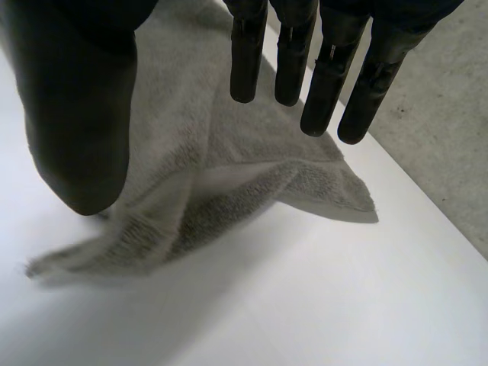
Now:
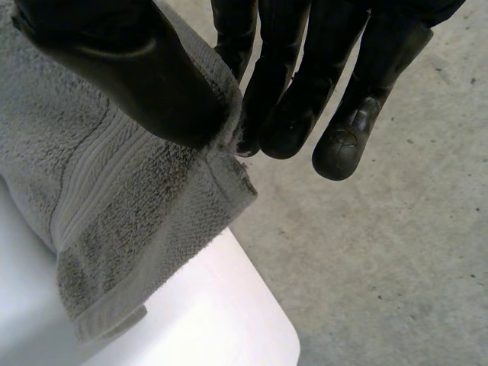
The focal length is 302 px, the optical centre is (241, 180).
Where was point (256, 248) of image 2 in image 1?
[454, 201]
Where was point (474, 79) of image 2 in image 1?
out of view
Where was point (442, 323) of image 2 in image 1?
out of view
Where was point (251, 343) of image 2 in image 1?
out of view
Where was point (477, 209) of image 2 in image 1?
out of view
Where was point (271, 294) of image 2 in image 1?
[483, 258]
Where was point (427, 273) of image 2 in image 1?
out of view
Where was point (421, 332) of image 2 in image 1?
out of view
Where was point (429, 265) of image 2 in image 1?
out of view
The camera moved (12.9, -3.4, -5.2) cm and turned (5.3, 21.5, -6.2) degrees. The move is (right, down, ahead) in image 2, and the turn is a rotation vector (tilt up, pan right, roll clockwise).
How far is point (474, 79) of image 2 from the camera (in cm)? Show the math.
In image 1: out of view, so can't triangulate
Depth ≈ 55.6 cm
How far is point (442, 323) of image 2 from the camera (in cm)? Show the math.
In image 1: out of view, so can't triangulate
Depth ≈ 60.8 cm
